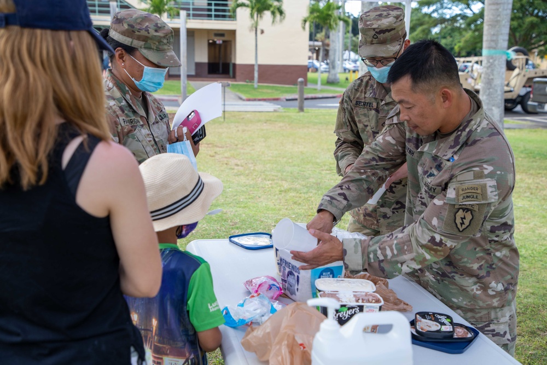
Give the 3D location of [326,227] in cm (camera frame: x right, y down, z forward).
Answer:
(22, 19, 203)

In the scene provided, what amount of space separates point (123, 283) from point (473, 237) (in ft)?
4.01

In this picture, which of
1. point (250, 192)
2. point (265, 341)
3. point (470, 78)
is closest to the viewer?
point (265, 341)

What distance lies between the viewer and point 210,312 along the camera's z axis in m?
1.38

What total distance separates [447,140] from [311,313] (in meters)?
0.86

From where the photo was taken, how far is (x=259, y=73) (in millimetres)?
25422

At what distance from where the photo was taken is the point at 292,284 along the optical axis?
1.75m

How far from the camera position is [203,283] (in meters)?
1.37

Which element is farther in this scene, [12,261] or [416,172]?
[416,172]

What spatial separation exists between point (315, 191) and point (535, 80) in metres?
11.2

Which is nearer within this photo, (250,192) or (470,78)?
(250,192)

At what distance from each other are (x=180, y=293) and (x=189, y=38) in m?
26.6

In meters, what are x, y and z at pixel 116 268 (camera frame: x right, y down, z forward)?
(-0.34, 0.19, 1.06)

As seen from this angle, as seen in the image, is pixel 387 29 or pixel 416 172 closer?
pixel 416 172

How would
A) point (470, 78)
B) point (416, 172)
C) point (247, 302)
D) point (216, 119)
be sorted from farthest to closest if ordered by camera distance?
1. point (470, 78)
2. point (216, 119)
3. point (416, 172)
4. point (247, 302)

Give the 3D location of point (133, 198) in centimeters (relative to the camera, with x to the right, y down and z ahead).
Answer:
(-27, 3, 96)

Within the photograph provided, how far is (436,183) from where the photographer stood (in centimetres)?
180

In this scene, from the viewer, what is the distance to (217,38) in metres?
26.3

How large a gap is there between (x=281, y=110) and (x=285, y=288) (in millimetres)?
13145

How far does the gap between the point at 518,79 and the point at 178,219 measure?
56.2 feet

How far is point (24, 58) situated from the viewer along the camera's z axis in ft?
2.99

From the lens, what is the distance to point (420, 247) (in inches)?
66.4

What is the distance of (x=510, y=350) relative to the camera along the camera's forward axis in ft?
6.00
